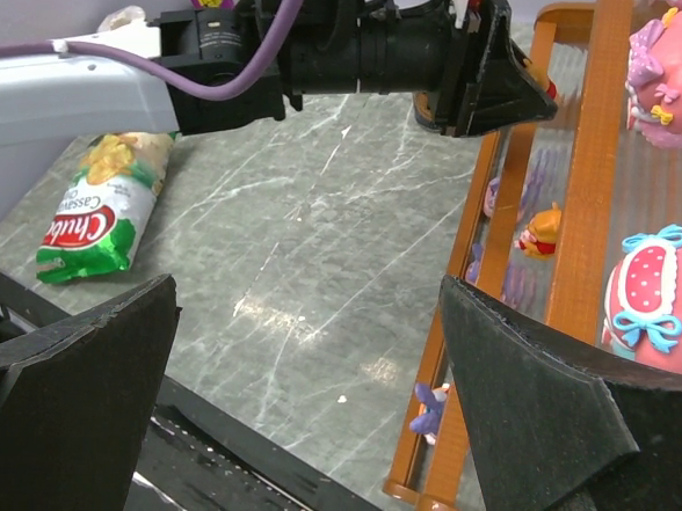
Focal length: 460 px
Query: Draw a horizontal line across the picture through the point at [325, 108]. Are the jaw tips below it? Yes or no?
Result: Yes
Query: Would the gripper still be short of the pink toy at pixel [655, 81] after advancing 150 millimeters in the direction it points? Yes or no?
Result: No
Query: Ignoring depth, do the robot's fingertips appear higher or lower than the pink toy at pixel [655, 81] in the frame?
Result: Lower
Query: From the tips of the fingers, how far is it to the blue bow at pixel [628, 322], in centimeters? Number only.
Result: 10.9
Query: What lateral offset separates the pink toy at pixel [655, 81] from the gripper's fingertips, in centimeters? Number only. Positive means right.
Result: 15.2
